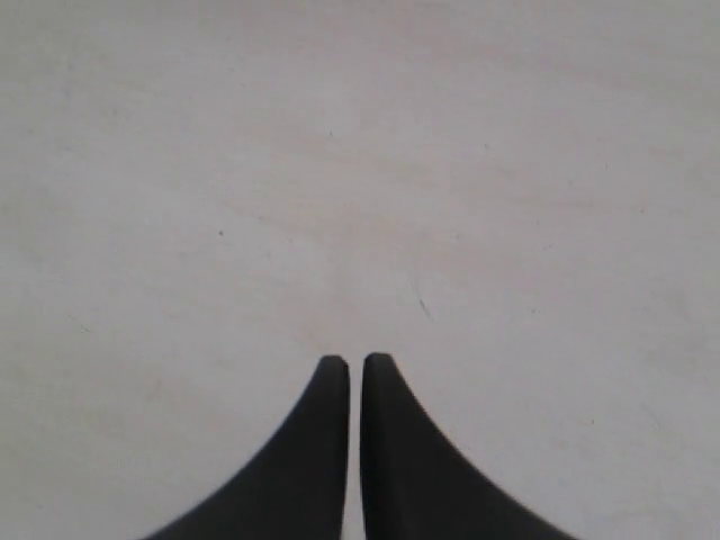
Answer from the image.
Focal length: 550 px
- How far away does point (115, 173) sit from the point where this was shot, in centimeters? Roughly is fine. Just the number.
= 28
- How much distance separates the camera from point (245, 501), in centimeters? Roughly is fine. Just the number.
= 7
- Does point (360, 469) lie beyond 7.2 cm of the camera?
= Yes.
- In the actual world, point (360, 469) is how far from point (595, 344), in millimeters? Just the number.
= 146
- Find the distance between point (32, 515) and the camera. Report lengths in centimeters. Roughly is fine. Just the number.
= 26
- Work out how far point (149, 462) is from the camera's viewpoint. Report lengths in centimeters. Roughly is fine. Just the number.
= 25
